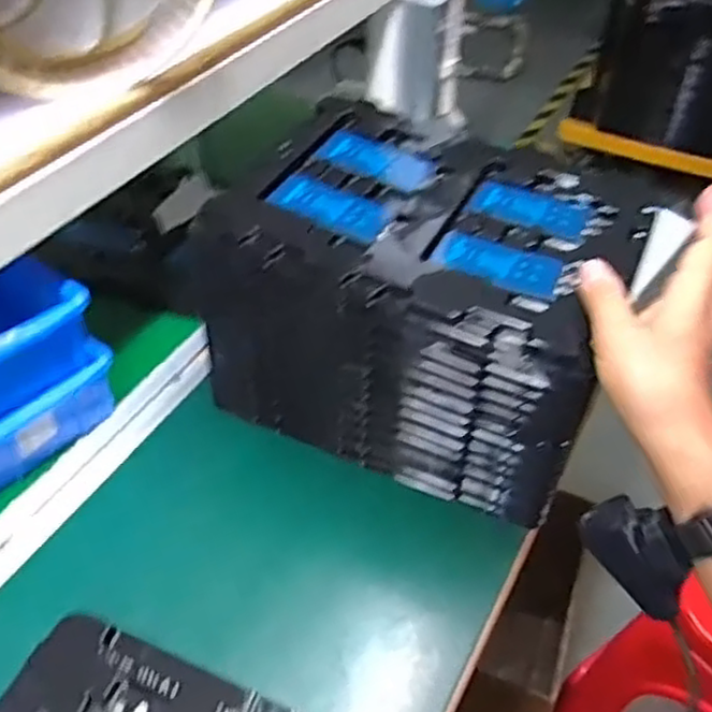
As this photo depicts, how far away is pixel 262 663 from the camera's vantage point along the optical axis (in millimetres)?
549

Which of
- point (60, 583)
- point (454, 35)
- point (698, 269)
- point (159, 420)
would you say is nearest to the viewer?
point (698, 269)

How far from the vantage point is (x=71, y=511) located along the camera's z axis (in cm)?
54.7

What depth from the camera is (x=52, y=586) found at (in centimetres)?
51.2

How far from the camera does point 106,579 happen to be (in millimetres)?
527

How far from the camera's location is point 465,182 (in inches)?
22.33

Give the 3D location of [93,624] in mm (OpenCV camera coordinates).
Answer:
(-161, 166, 455)

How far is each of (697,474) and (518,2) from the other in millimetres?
2412

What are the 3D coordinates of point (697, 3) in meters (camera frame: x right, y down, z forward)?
(0.774, -0.792, 1.779)

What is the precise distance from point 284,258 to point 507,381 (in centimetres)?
16.0

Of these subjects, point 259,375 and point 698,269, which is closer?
point 698,269

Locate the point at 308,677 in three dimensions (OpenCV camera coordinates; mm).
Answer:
(-36, 243, 554)

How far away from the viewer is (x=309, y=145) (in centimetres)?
57.8

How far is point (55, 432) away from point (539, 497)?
35.7 cm

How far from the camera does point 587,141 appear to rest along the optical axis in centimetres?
205.9

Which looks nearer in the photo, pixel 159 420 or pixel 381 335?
pixel 381 335

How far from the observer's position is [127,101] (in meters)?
0.509

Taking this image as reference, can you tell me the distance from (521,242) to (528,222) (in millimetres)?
20

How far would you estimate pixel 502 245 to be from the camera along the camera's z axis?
51.7cm

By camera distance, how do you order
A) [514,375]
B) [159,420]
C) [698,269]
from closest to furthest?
[698,269], [514,375], [159,420]

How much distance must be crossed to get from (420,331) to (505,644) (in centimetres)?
75.4

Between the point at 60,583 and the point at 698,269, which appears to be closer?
the point at 698,269

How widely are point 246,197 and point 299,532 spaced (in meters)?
0.254
